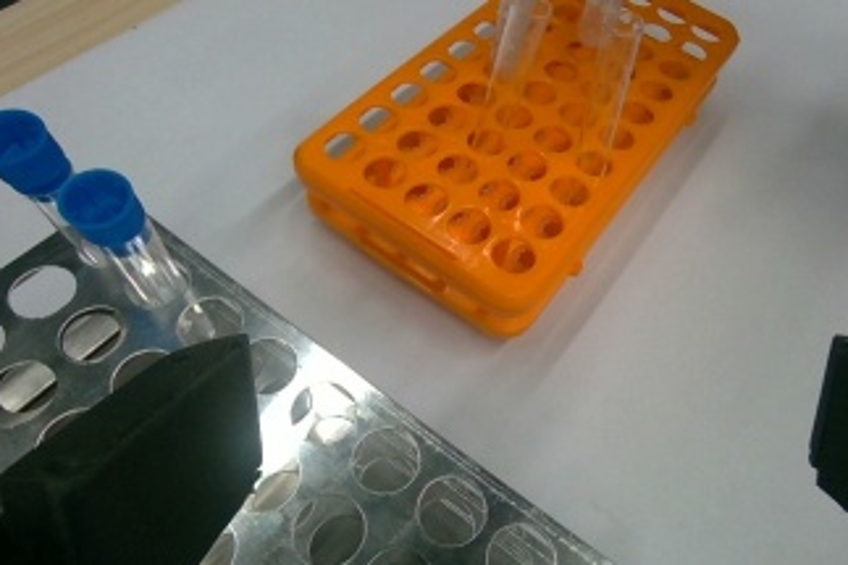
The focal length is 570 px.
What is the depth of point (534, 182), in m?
0.25
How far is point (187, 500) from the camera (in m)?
0.07
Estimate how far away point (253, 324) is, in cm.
17.7
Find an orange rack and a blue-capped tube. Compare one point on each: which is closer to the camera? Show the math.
Orange rack: at (481, 214), depth ≈ 24.0 cm
Blue-capped tube: at (98, 203), depth ≈ 13.7 cm
Compare the depths: 13.7 < 24.0
Closer: blue-capped tube
